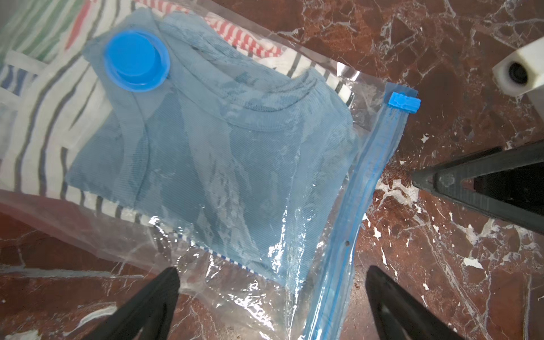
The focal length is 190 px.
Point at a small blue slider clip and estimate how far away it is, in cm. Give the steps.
Pixel: (404, 102)
Opposite edges: (389, 98), (419, 107)
Size in pixels = sqrt((419 - 389)^2 + (107 - 98)^2) = 31 px
Real size: about 3.3 cm
Distance = focal length * real size / size in pixels = 190 * 3.3 / 31 = 20.2 cm
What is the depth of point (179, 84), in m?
0.182
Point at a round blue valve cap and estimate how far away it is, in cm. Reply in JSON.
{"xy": [135, 61], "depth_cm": 15.7}
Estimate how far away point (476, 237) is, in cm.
24.7
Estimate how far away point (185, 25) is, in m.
0.194
